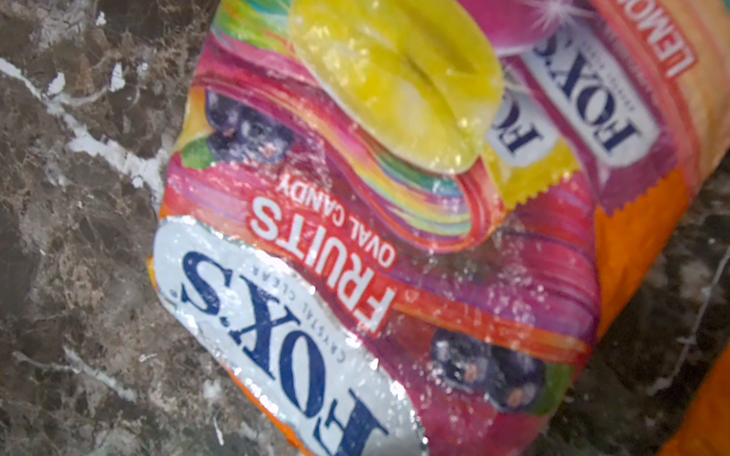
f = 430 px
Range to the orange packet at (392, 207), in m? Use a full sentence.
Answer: The camera sees the orange packet at (392, 207) at a depth of 0.092 metres.
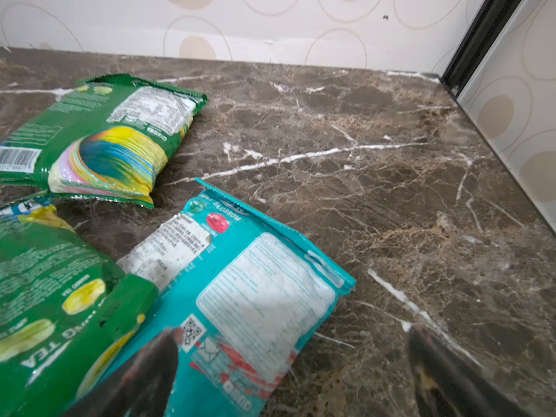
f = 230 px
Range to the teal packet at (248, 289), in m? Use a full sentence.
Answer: The camera sees the teal packet at (248, 289) at a depth of 0.130 metres.
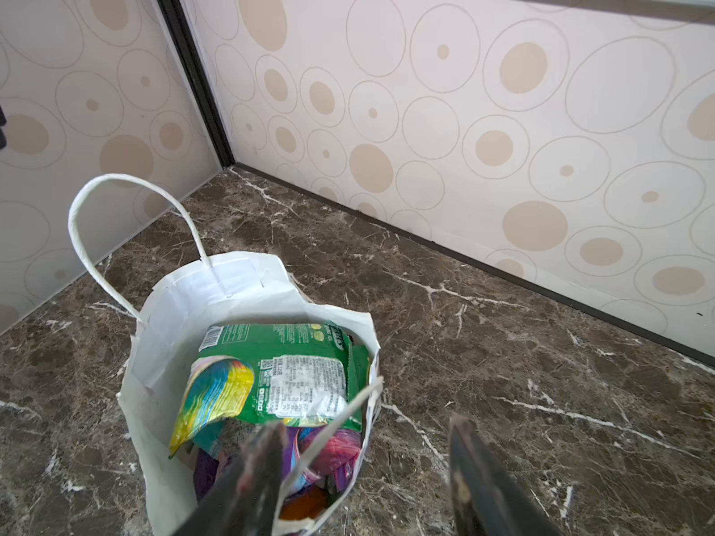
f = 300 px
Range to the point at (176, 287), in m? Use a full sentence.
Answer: The camera sees the point at (176, 287) at a depth of 0.273 metres.
